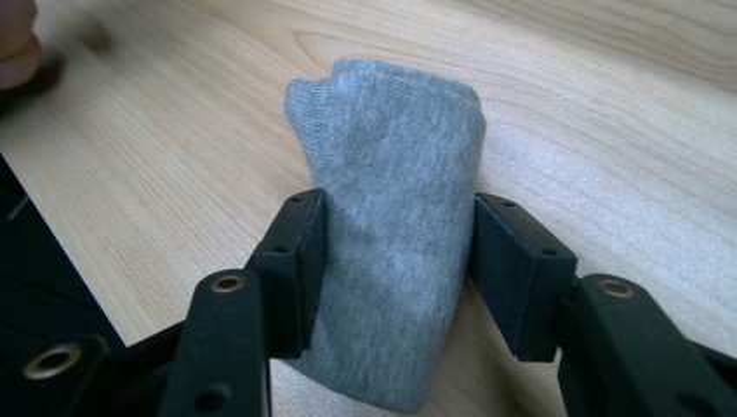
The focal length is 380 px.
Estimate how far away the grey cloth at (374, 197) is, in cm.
8.7
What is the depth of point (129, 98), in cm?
19.0
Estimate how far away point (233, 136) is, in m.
0.16
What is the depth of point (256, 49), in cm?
17.5
